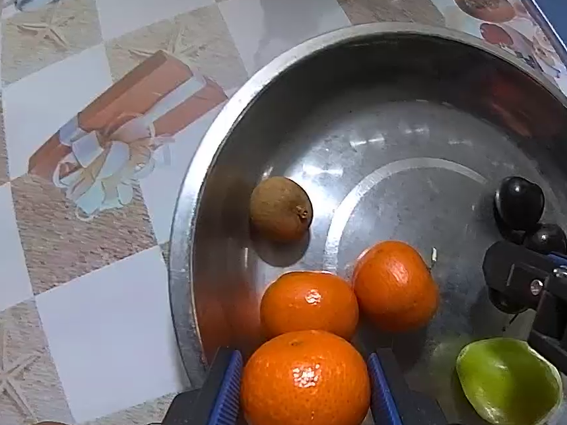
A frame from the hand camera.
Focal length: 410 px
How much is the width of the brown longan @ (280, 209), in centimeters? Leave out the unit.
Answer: 2.5
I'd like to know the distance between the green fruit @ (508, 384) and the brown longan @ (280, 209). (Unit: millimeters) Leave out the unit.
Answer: 115
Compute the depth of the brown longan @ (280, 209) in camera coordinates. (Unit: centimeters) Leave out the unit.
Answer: 15.2
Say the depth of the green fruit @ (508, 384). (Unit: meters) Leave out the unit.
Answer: 0.142
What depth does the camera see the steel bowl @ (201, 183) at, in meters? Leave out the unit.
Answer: 0.141
